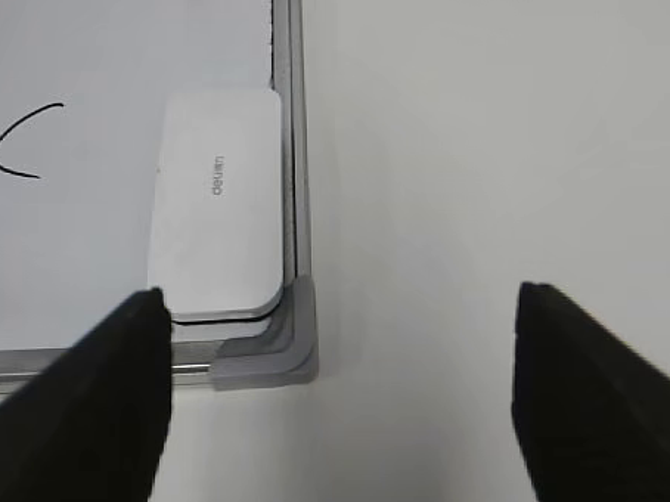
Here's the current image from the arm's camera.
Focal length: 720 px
range to the white table at (x=492, y=123): 16.4 inches.
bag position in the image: Can't see any bag.
depth to point (x=301, y=192): 15.0 inches.
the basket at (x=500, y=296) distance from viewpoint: No basket in this image.
far object point (x=651, y=117) vs point (x=247, y=275): Point (x=651, y=117).
